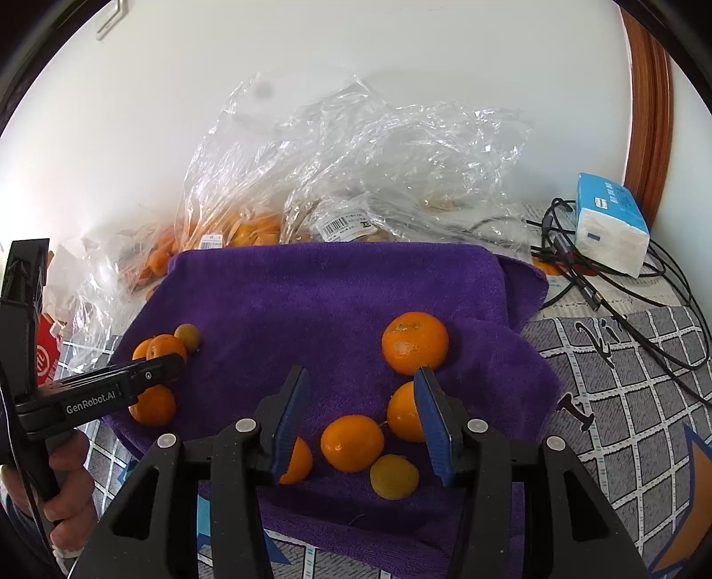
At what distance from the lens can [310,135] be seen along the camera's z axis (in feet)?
0.89

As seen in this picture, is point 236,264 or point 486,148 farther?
point 236,264

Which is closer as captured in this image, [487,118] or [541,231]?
[487,118]

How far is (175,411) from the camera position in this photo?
169mm

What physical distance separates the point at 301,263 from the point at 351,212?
6.8 centimetres

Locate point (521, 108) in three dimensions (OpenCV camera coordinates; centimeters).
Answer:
(20.2, -24.7, 23.6)

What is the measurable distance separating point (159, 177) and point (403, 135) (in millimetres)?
402

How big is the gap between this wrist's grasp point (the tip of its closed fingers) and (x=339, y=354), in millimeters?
66

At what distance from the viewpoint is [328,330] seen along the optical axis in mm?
209

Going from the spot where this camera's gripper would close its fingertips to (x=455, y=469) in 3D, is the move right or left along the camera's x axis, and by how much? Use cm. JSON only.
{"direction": "right", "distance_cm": 2.5}

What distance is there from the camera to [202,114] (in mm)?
269

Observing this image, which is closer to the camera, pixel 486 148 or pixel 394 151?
pixel 486 148

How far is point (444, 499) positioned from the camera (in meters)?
0.11

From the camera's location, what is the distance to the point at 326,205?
0.26 meters

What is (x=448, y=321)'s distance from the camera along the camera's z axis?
0.19 metres

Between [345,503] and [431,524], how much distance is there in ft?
0.16

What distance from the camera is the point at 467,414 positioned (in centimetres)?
8.0

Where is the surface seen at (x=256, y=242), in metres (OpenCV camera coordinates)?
(-0.119, -0.070, 0.291)

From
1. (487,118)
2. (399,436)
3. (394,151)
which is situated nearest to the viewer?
(399,436)

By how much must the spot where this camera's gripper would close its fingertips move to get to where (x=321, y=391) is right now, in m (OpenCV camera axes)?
(-0.027, 0.021, 0.045)

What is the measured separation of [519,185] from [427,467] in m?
0.36

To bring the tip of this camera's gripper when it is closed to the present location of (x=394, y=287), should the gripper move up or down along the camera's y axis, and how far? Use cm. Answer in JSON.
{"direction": "up", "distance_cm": 5.0}

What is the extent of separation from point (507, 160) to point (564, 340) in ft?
0.63

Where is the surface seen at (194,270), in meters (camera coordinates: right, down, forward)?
(-0.188, -0.038, 0.267)

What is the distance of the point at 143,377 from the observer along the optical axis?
13.9 cm

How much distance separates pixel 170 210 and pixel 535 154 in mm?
586

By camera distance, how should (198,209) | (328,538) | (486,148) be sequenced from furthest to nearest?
(198,209), (486,148), (328,538)
